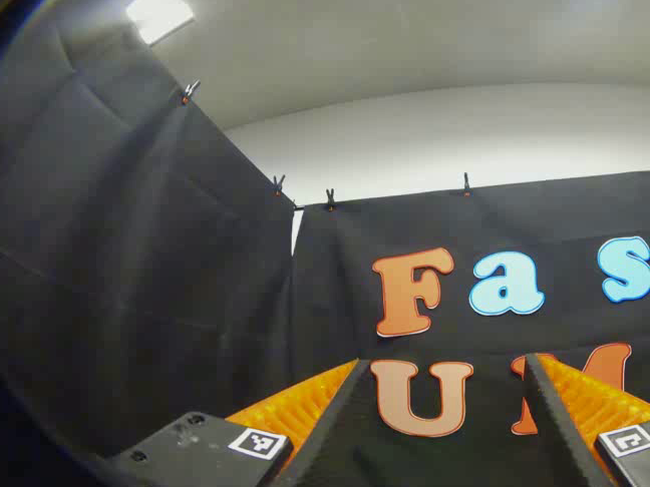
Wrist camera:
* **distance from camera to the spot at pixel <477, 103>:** 1.85 meters
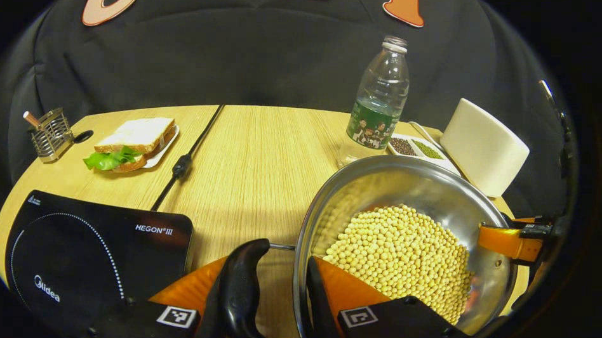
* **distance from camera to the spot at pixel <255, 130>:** 0.37 meters
